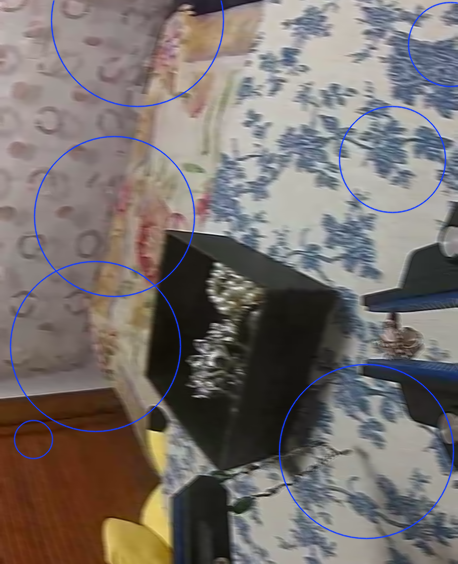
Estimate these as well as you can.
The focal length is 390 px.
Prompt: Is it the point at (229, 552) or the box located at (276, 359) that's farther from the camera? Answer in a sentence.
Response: Between the box located at (276, 359) and the point at (229, 552), the one that lies farther from the camera is the box located at (276, 359).

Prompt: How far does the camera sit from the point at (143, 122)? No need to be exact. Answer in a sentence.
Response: The camera is separated from the point at (143, 122) by 127 centimetres.

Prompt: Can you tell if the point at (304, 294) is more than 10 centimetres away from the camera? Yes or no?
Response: yes

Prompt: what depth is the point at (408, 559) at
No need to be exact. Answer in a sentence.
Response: The z-distance from the camera to the point at (408, 559) is 17 centimetres.

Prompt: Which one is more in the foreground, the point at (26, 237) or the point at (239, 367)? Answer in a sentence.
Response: The nearer to the camera, of the point at (26, 237) and the point at (239, 367), is the point at (239, 367).

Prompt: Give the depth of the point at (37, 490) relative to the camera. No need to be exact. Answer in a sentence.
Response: By my estimate, the point at (37, 490) is 93 centimetres from the camera.

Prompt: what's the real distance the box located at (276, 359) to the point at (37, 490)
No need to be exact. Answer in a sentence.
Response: The actual distance between the box located at (276, 359) and the point at (37, 490) is close to 108 centimetres.

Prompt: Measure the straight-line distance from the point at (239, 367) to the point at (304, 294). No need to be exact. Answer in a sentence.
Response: The segment joining the point at (239, 367) and the point at (304, 294) has a length of 9 centimetres.

